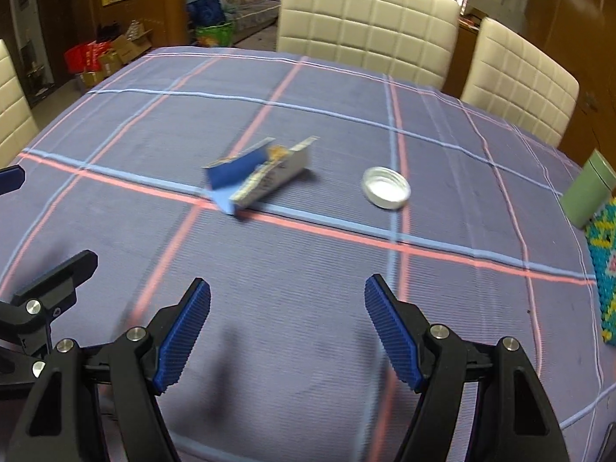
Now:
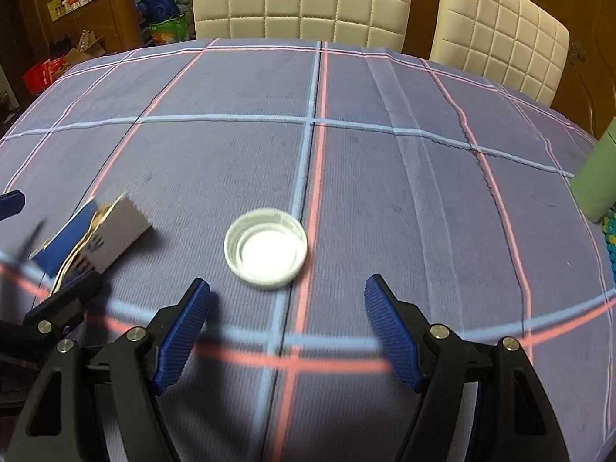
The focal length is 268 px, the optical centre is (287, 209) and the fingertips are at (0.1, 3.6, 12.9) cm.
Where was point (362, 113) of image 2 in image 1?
[422, 130]
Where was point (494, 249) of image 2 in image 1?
[504, 220]
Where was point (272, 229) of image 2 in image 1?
[386, 180]
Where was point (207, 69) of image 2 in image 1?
[309, 79]
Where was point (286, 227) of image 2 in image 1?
[393, 180]
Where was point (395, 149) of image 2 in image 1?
[443, 154]
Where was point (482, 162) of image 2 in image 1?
[496, 173]
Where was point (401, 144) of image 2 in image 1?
[446, 152]
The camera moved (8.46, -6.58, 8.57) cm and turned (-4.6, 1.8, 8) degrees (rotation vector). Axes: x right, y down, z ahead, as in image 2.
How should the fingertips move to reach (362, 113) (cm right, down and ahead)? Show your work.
In image 1: (422, 130)
Lens distortion: too large to triangulate
Estimated depth: about 21.6 cm
Right of the camera: about 6.5 cm
Down from the camera: about -8.4 cm
From the fingertips = (right, down, depth) - fingertips = (6.5, -8.4, 21.6) - (0.1, 3.6, 12.9) = (6.4, -12.0, 8.7) cm
Between the fingers? no
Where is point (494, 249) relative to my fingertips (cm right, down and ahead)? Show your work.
In image 1: (504, 220)
Lens distortion: too large to triangulate
Estimated depth: about 13.9 cm
Right of the camera: about 13.9 cm
Down from the camera: about 2.7 cm
From the fingertips = (right, down, depth) - fingertips = (13.9, 2.7, 13.9) - (0.1, 3.6, 12.9) = (13.8, -0.9, 1.0) cm
Between the fingers? no
